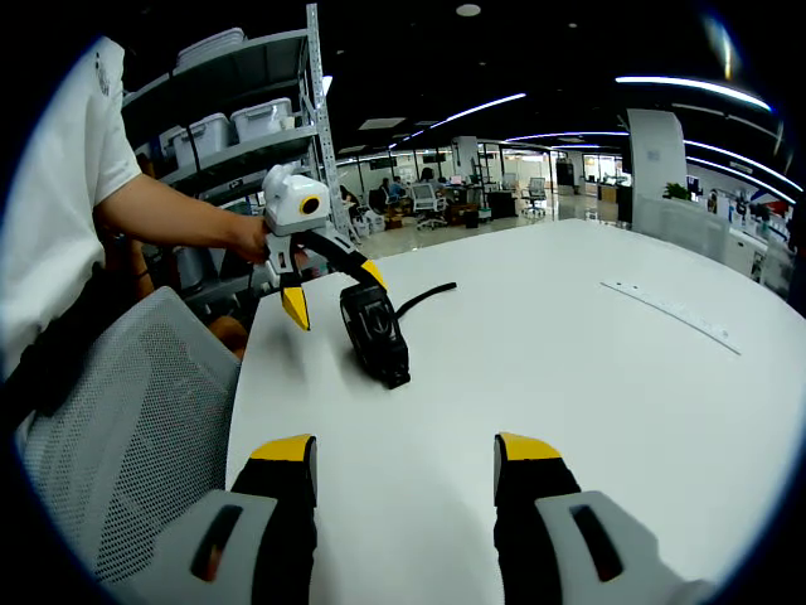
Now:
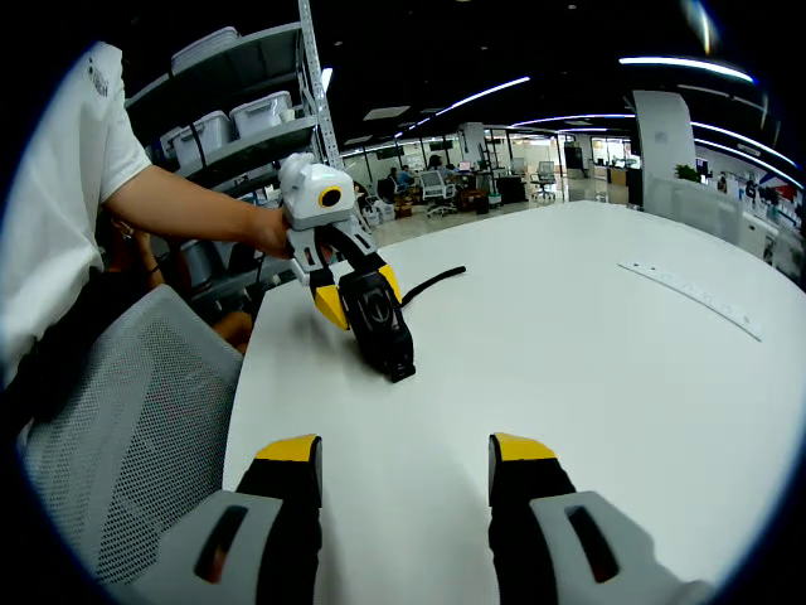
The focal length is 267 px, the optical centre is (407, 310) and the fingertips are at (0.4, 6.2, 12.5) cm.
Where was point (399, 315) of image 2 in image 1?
[397, 327]
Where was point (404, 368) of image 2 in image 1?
[400, 376]
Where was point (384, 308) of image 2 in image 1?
[384, 320]
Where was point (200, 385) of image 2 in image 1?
[200, 386]
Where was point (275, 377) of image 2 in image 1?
[274, 381]
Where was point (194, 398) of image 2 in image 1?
[193, 400]
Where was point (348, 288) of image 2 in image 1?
[349, 299]
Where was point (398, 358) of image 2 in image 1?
[394, 366]
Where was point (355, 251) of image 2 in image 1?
[349, 263]
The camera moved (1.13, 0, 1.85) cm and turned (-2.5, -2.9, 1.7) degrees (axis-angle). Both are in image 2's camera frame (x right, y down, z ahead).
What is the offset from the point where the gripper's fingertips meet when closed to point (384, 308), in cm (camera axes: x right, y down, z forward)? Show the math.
Same point in image 1: (384, 320)
Lens distortion: small
With the camera's turn undone = (384, 320) rotated by (2.5, 2.9, -1.7) degrees = (398, 309)
Shift in x = 398 - 384 = 14 px
Pixels from centre = 398 - 407 = -9 px
Depth = (focal length * move right - pixels from centre * move ahead) / shift = (267 * 1.13 - (-9) * 1.85) / 14 = (301.71 - (-16.65)) / 14 = 318.36 / 14 = 22.7 cm
Right of the camera = (x - centre x) * depth / focal length = (384 - 407) * 22.7 / 267 = -2.0 cm
Down from the camera = (y - centre y) * depth / focal length = (308 - 310) * 22.7 / 267 = -0.2 cm
From the fingertips = (right, down, depth) - fingertips = (-2.0, -0.2, 22.7) - (0.4, 6.2, 12.5) = (-2.4, -6.4, 10.2) cm
If I closed now, would that point be between the fingertips? no
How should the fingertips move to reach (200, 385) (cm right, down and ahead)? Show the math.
Same point in image 1: (200, 386)
Lens distortion: too large to triangulate
Depth by eye ~ 23.2 cm
Right of the camera ~ -24.1 cm
Down from the camera ~ 8.6 cm
From the fingertips = (right, down, depth) - fingertips = (-24.1, 8.6, 23.2) - (0.4, 6.2, 12.5) = (-24.5, 2.4, 10.7) cm
If I closed now, would that point be between the fingertips? no
